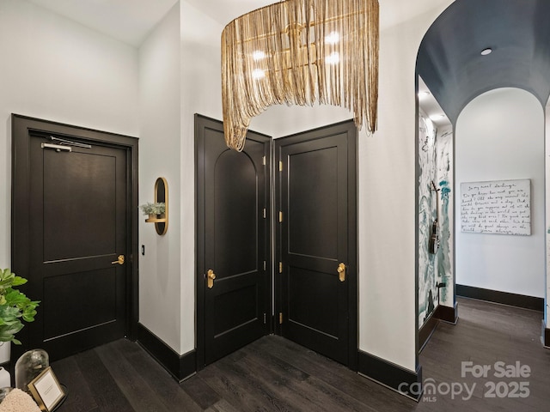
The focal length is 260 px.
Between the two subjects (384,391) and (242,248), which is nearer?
(384,391)

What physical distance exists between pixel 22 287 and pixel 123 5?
2649mm

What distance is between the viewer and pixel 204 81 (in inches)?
95.7

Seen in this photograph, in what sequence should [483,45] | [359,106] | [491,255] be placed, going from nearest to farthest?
1. [359,106]
2. [483,45]
3. [491,255]

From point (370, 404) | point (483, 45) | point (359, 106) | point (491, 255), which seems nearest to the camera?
point (359, 106)

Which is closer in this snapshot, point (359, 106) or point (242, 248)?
point (359, 106)

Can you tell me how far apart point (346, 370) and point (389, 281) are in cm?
92

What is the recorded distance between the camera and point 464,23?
1.99 m

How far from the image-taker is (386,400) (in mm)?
1970

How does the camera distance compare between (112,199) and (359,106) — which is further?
(112,199)

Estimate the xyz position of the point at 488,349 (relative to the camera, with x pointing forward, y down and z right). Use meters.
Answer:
(2.71, 1.49, 2.21)

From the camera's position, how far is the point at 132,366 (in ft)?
7.91

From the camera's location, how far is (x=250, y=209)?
2.81m

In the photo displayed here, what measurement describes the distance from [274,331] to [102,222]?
2.24 metres

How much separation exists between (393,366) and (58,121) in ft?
11.9

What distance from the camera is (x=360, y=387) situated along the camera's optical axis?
2111 millimetres

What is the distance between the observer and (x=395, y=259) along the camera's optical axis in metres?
2.11

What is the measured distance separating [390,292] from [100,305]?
114 inches

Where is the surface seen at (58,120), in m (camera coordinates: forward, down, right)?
(2.44, -0.80, -2.02)

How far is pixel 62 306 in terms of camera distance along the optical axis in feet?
8.36

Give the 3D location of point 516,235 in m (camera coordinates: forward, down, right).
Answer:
(3.90, 0.44, 3.60)

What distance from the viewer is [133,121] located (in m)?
2.91

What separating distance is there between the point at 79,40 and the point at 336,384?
3963 mm
